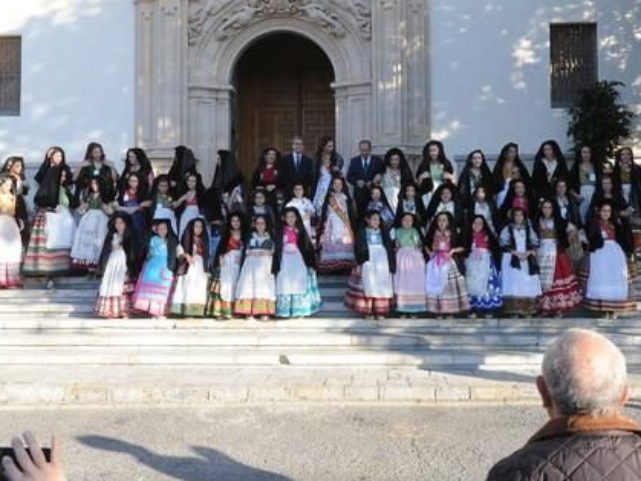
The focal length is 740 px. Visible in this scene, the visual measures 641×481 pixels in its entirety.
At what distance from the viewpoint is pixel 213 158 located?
15.0 m

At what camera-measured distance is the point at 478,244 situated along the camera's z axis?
972cm

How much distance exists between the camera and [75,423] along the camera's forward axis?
667 centimetres

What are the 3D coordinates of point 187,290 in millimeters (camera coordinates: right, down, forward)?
(-1719, 639, 9692)

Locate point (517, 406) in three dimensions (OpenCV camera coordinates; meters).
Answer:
(1.84, 1.55, 6.93)

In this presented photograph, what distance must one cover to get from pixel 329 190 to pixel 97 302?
3519mm

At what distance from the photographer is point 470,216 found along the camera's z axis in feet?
33.3

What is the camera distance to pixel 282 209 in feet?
34.7

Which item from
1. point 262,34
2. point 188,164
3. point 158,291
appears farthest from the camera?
point 262,34

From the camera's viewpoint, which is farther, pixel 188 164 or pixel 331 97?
pixel 331 97

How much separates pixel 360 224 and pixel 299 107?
757cm

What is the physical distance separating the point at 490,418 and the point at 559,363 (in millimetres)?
4762

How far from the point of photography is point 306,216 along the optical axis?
10.8 m

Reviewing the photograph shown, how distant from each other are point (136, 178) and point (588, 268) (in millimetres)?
6668

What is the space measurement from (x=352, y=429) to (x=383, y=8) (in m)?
10.2

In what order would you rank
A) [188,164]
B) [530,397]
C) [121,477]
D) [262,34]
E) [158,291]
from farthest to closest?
[262,34] > [188,164] > [158,291] > [530,397] > [121,477]

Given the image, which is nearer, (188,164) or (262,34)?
(188,164)

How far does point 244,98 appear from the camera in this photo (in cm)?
1687

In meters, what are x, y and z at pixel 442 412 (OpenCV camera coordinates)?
(1.11, 1.56, 6.75)

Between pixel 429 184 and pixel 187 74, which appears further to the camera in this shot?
pixel 187 74

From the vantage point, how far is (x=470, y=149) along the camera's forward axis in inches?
566

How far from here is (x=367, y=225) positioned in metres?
9.84

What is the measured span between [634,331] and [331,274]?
13.7ft
